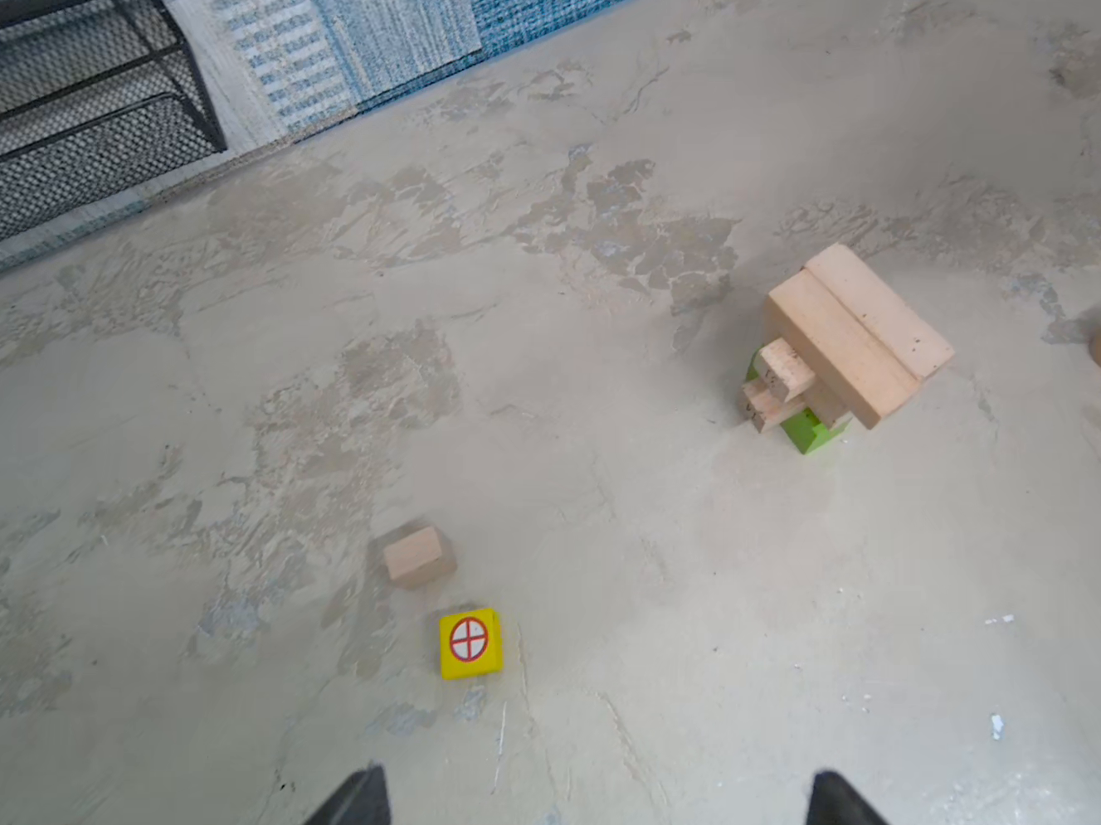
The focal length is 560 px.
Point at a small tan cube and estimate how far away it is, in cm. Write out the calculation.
Location: (420, 558)
Endpoints: (388, 572), (447, 545)
Span in the image = sqrt((447 - 388)**2 + (572 - 545)**2) = 65 px
True span ~ 3.4 cm
Distance from the camera = focal length * true span / span in the image = 560 * 3.4 / 65 = 29.3 cm
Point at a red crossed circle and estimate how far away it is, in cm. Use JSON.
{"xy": [470, 643], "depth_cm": 29.3}
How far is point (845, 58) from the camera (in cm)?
48.5
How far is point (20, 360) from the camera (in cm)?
41.8
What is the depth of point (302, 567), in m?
0.336
